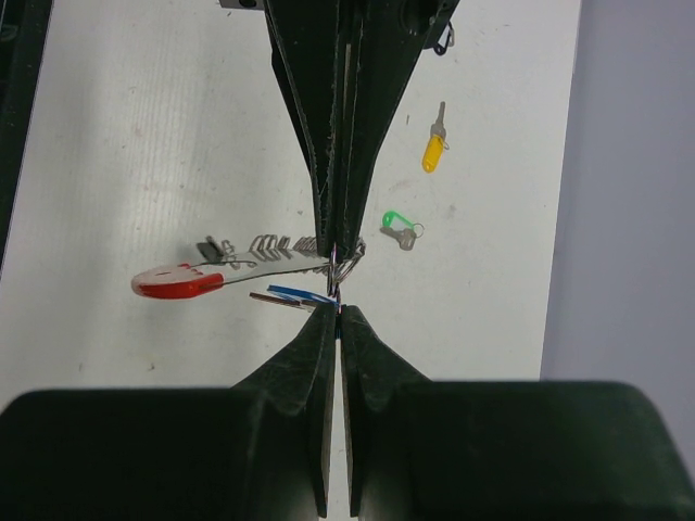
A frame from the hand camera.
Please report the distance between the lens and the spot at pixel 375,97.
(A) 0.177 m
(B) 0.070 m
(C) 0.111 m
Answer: (C) 0.111 m
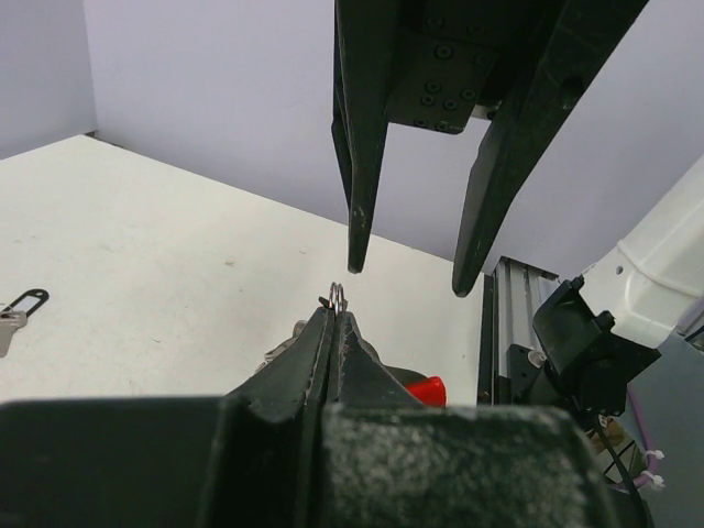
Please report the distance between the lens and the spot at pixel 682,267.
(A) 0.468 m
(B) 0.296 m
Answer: (B) 0.296 m
